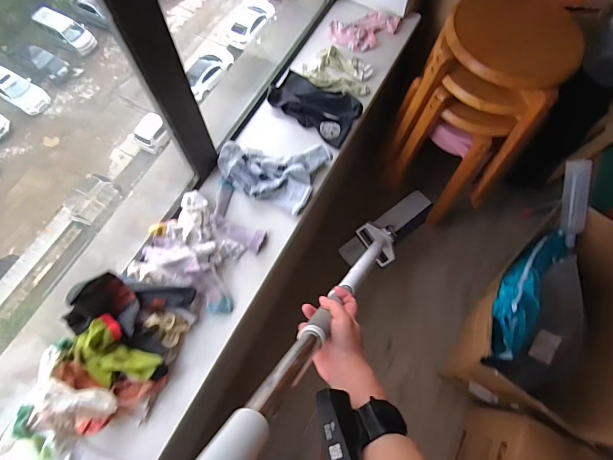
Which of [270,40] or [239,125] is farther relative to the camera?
[270,40]

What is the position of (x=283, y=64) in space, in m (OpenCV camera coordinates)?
(-0.059, -0.436, 0.975)

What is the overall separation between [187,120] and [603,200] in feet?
4.099

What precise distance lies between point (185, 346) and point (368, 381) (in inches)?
17.02

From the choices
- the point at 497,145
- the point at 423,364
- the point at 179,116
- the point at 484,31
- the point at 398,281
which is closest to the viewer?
the point at 179,116

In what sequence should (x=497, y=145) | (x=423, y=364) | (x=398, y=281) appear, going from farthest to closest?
(x=398, y=281)
(x=423, y=364)
(x=497, y=145)

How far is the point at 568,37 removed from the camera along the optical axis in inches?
30.30

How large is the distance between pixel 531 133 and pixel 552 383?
0.634m

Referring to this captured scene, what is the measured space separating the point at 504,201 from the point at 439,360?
0.658m

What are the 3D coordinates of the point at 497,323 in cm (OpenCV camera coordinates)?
(42.5, 20.7, 82.2)

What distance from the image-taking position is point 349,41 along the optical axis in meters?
0.999

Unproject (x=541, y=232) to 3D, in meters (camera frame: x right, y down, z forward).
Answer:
(0.607, 0.008, 0.959)

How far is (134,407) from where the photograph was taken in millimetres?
652

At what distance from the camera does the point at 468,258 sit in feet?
4.104

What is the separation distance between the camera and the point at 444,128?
0.966 metres

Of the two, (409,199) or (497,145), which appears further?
(409,199)

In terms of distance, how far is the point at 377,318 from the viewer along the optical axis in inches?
50.65

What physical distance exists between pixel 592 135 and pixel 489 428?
38.41 inches

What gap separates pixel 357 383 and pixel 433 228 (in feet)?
3.269

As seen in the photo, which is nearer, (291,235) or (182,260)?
(182,260)

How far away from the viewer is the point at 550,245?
0.954m

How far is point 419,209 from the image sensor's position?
1.331 metres

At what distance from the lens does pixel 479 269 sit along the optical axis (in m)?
1.295
